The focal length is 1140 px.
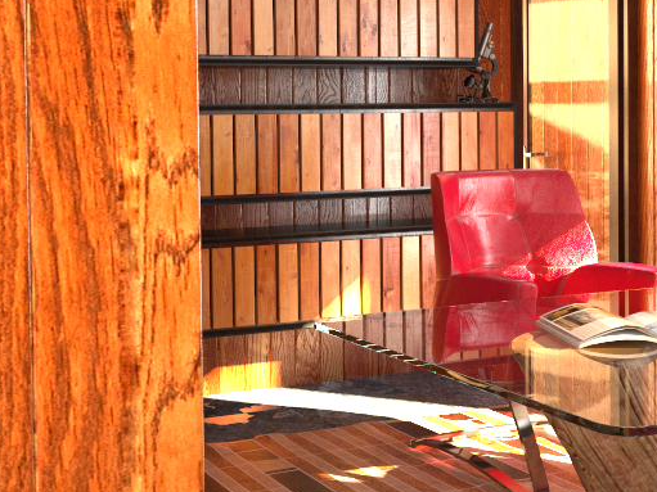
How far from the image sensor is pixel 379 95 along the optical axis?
502cm

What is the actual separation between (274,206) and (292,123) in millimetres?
479

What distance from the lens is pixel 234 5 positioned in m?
4.33

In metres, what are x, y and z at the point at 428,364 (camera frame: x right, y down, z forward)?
(0.21, 0.24, 2.42)

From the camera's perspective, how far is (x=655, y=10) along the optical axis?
552cm

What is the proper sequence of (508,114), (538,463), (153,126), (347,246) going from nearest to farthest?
(153,126) < (538,463) < (347,246) < (508,114)

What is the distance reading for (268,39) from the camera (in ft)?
14.4

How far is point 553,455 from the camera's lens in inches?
156

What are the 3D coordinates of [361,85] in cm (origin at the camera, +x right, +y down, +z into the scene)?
(15, -70, 497)

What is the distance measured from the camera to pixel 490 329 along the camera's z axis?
279 centimetres

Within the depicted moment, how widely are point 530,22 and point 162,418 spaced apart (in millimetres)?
5427

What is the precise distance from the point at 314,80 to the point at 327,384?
131 cm

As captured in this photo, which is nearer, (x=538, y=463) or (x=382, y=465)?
(x=538, y=463)

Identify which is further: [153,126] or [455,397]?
[455,397]

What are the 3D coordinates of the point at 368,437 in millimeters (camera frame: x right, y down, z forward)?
(139, 681, 4170)

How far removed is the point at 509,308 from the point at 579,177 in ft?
9.95

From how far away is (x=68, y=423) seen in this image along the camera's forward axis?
3.19 feet

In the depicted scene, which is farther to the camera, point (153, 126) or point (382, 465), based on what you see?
point (382, 465)

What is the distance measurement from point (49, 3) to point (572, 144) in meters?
5.27

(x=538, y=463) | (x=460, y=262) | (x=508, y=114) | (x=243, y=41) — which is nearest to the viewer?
(x=538, y=463)

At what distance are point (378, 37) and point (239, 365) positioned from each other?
1.48 m

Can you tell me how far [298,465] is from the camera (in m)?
3.83

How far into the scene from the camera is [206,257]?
4.37 m
